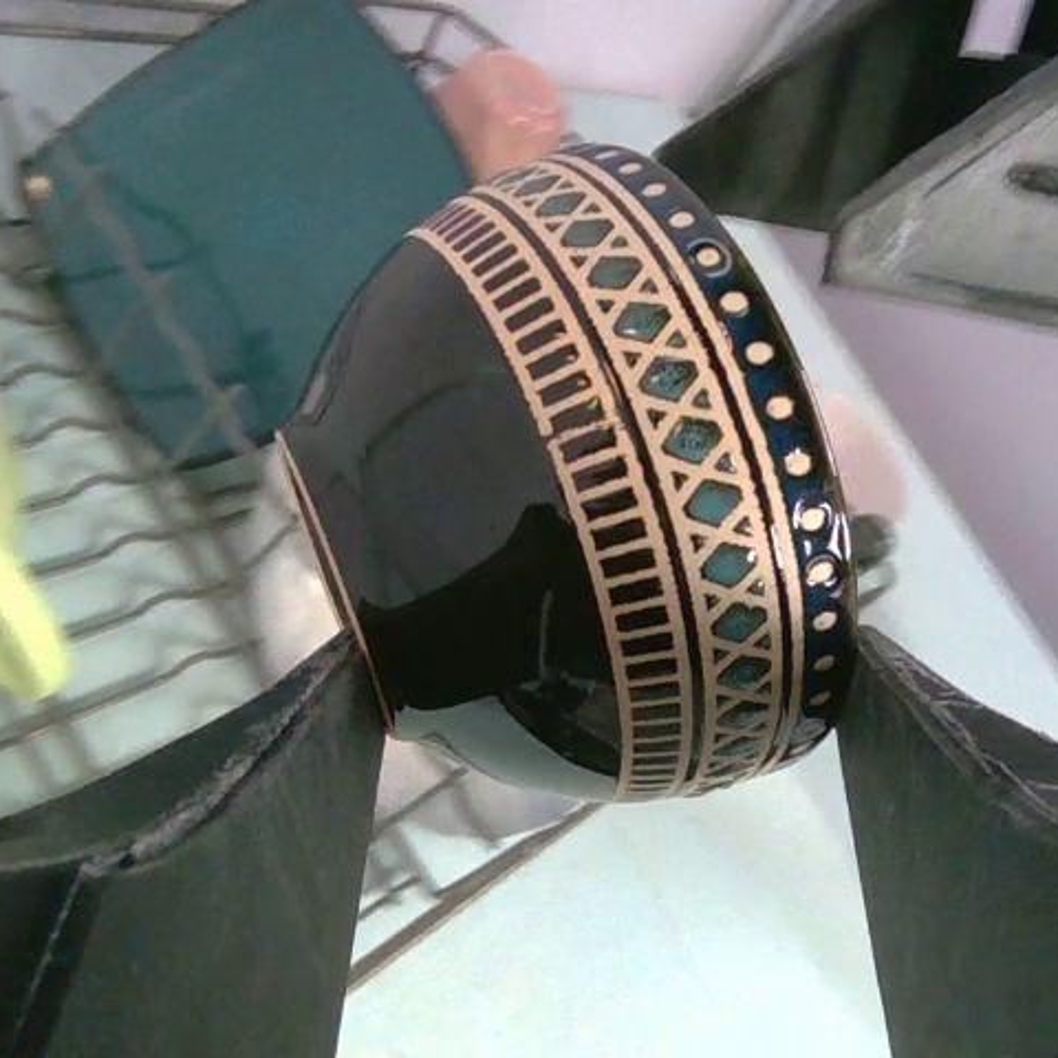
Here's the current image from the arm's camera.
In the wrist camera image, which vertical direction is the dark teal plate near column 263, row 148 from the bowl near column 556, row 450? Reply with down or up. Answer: up
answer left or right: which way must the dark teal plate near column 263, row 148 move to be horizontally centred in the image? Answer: right
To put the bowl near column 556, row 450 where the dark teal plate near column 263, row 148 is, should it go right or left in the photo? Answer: left
